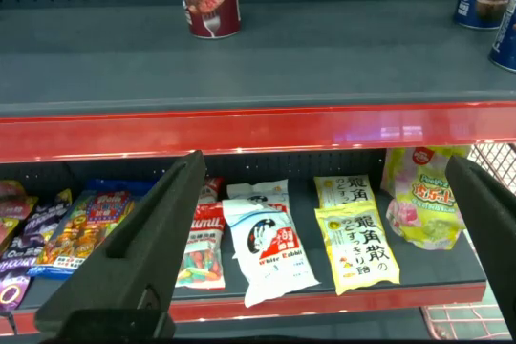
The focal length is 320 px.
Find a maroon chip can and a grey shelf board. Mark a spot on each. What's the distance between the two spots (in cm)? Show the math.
Maroon chip can: pixel (212, 14), depth ≈ 36.3 cm
Grey shelf board: pixel (93, 60), depth ≈ 34.6 cm
Gap across the image ≈ 14.0 cm
Depth gap = 36.3 - 34.6 = 1.7 cm
Total distance = √(gap across the image² + depth gap²) = √(14.0² + 1.7²) = 14.1 cm
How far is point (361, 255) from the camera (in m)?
0.596
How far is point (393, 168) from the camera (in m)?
0.672
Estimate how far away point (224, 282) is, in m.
0.575
